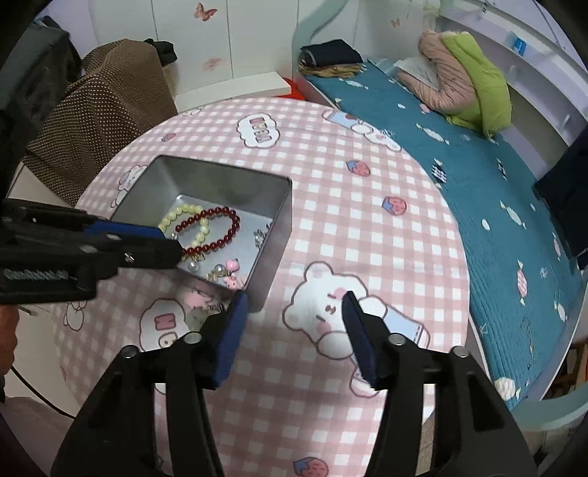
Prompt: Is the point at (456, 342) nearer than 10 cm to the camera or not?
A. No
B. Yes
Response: A

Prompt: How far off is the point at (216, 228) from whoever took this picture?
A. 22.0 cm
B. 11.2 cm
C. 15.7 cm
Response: A

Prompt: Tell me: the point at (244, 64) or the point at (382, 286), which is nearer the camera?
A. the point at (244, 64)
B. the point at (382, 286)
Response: B

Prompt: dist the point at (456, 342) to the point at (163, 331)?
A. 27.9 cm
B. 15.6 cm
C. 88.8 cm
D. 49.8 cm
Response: A

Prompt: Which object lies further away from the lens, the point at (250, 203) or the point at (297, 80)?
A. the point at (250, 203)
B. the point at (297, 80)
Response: B

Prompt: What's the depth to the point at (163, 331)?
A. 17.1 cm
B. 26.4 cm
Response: A

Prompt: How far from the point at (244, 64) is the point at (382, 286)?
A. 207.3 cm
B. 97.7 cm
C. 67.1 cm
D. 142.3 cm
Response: D

